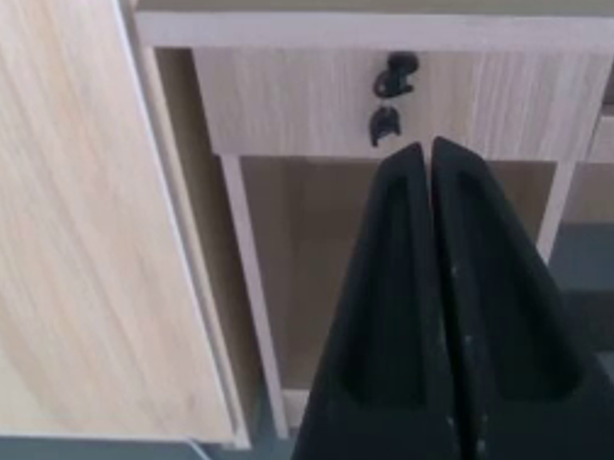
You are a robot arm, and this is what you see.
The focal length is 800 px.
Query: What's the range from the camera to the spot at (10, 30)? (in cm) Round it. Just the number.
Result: 57
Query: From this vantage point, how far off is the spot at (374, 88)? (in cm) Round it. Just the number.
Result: 59
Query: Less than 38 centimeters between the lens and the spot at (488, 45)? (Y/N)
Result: N
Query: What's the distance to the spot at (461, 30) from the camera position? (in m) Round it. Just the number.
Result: 0.55
